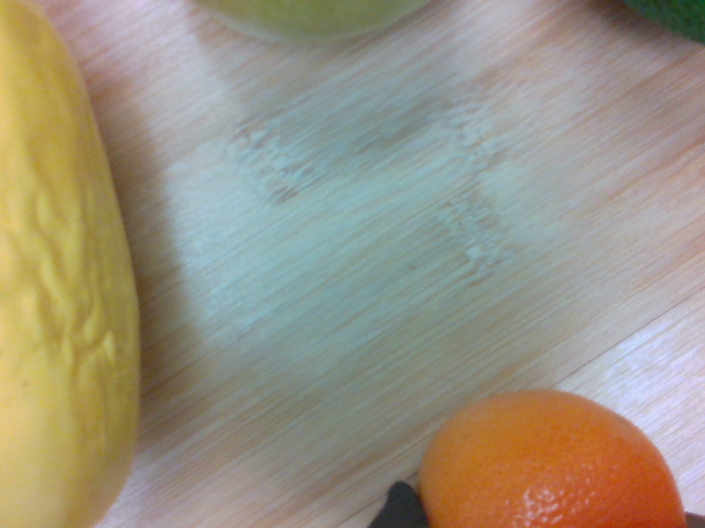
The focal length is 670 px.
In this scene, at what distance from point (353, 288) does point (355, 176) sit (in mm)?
20

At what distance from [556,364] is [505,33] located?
0.061 metres

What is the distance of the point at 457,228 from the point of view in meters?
0.122

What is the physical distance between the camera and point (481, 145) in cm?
12.2

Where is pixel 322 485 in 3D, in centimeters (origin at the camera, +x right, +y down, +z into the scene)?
(-0.6, 4.2, 12.3)

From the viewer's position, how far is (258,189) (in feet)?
0.391

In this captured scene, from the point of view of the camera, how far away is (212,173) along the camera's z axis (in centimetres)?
11.8

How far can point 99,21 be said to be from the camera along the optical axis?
11.5 cm

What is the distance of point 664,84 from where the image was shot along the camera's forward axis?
0.124 meters

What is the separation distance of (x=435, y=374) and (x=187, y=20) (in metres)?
0.077

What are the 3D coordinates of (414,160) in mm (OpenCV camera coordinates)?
(11, -18, 121)

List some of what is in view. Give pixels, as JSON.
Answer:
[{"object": "lemon", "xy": [56, 286]}, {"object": "tangerine", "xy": [551, 462]}]

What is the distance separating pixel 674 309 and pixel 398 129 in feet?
0.203

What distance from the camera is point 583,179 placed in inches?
4.87

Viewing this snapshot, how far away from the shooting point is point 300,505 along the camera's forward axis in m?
0.123
